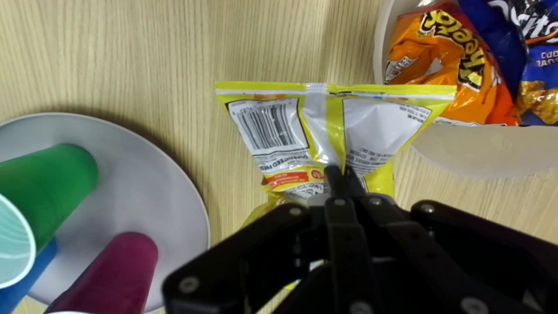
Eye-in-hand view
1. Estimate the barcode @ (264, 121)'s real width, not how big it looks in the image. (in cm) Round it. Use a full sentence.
For the barcode @ (264, 121), the width is 2 centimetres.
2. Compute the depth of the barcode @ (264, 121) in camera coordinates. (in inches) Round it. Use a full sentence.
The distance from the camera to the barcode @ (264, 121) is 6 inches.
